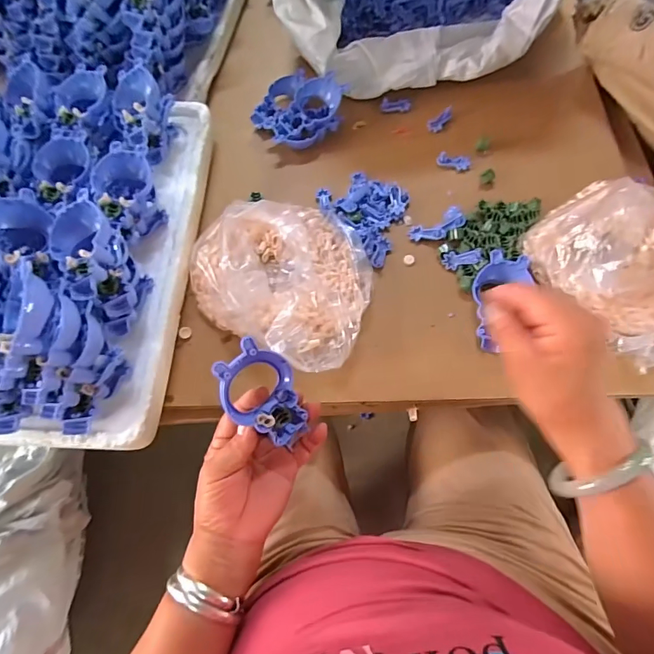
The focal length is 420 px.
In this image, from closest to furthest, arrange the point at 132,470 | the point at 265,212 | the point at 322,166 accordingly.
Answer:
the point at 265,212 < the point at 322,166 < the point at 132,470

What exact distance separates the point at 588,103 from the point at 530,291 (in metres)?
0.446

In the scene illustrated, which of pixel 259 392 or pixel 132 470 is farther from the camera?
pixel 132 470

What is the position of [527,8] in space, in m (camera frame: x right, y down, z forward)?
(0.238, -0.377, 0.502)

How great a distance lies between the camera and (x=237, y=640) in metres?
0.325

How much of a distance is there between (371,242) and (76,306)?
0.308 m

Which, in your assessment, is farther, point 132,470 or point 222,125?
point 132,470

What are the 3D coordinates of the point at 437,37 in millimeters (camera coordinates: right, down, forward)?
(143, -376, 550)

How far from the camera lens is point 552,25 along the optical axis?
621mm

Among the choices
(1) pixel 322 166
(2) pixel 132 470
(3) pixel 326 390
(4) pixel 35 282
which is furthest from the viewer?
(2) pixel 132 470

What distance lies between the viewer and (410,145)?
56.1cm

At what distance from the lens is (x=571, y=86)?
58.7cm

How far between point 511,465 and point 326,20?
55.7 centimetres

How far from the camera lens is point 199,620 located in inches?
12.30

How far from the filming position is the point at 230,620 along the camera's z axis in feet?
1.057

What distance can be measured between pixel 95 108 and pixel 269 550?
0.520 metres

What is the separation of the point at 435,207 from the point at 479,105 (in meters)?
0.190

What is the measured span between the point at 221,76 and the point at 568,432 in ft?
2.101

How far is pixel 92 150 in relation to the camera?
0.505 m

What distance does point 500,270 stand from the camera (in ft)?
1.472

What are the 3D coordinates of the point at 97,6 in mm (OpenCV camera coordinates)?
(-271, -378, 501)

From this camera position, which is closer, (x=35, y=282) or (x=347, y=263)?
(x=35, y=282)

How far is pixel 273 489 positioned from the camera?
353 millimetres
